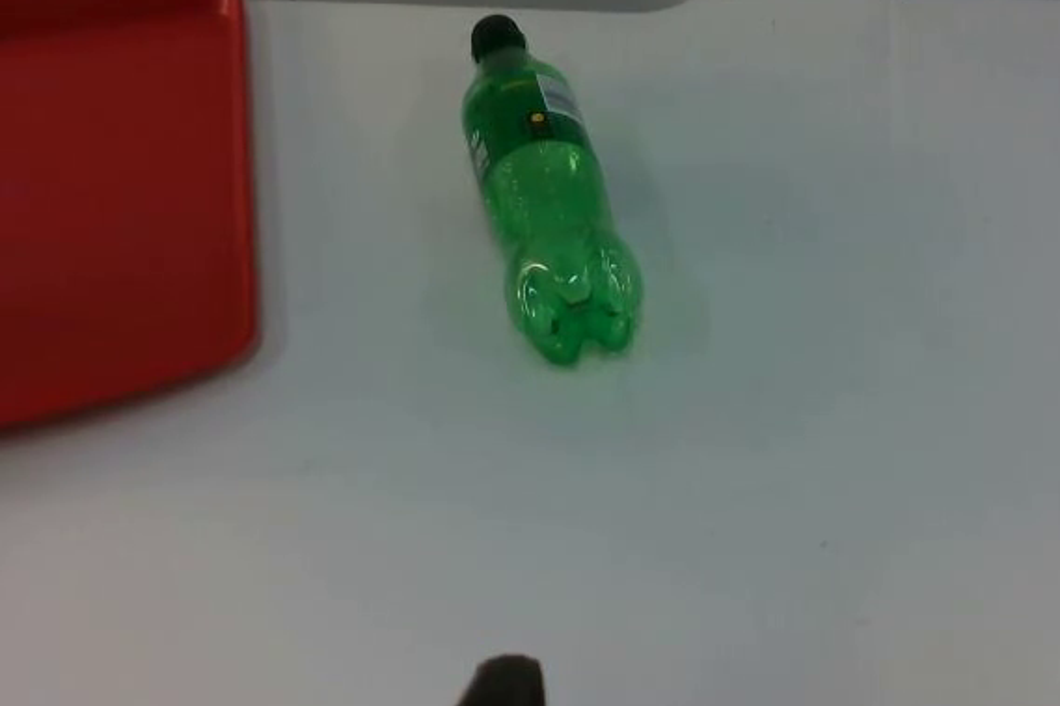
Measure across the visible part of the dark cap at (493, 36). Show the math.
True size ≈ 2.7 cm
Opposite edges: (472, 42), (519, 29)
Size in the image = √((519 - 472)² + (42 - 29)²) = 49 px
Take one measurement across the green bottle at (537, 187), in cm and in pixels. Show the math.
True size ≈ 5.7 cm
Opposite edges: (486, 200), (601, 171)
Size in the image = √((601 - 486)² + (200 - 171)²) = 119 px
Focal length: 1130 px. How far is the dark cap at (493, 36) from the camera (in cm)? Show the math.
Distance from the camera = focal length · true size / size in the image = 1130 · 2.7 / 49 = 62.3 cm
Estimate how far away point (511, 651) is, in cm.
42.7
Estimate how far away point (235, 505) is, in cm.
47.8
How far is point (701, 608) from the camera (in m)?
0.434
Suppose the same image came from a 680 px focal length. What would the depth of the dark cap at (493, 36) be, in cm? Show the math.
Distance from the camera = focal length · true size / size in the image = 680 · 2.7 / 49 = 37.5 cm
